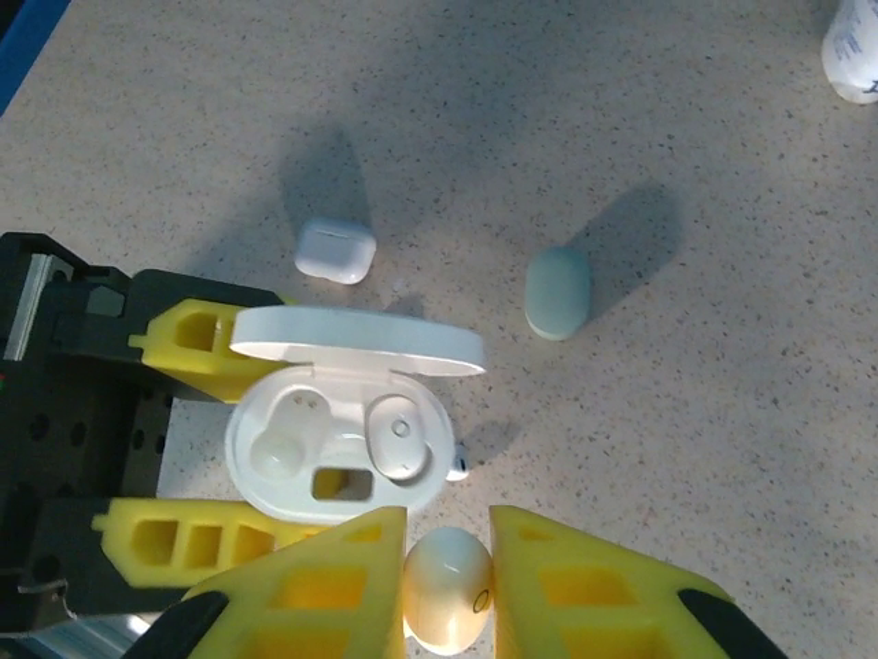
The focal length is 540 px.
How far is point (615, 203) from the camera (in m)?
0.37
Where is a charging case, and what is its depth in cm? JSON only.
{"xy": [358, 342], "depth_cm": 11.2}
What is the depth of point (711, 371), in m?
0.33
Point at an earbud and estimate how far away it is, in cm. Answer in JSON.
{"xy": [446, 593], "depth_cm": 8.0}
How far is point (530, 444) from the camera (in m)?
0.34
